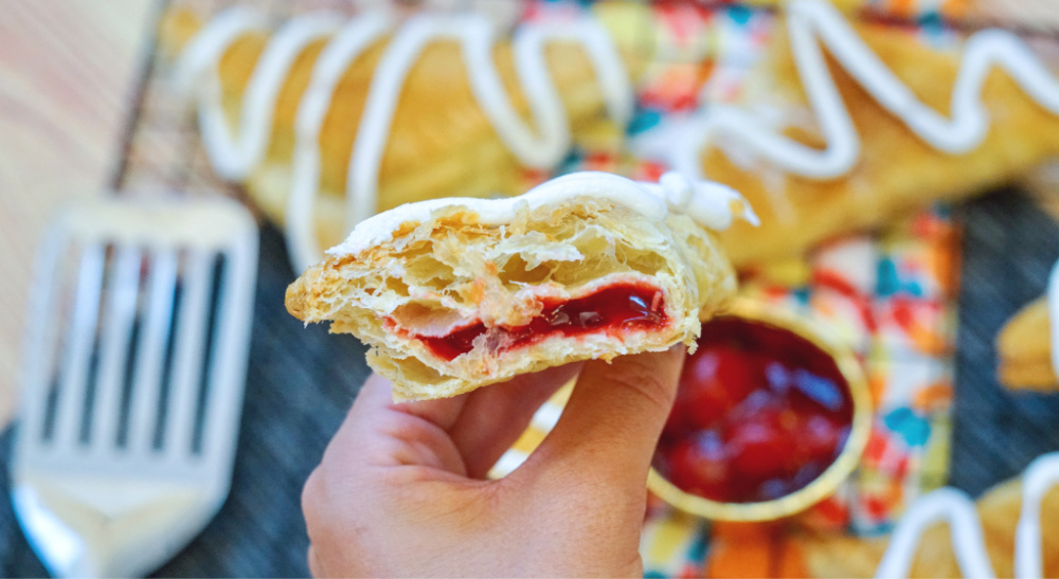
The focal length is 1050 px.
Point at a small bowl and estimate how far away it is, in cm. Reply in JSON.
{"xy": [831, 470], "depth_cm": 32.1}
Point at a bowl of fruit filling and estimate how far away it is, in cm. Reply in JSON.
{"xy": [761, 418], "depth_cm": 32.5}
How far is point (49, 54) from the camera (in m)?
0.395
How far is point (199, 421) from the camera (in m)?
0.349
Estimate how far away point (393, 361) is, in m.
0.225
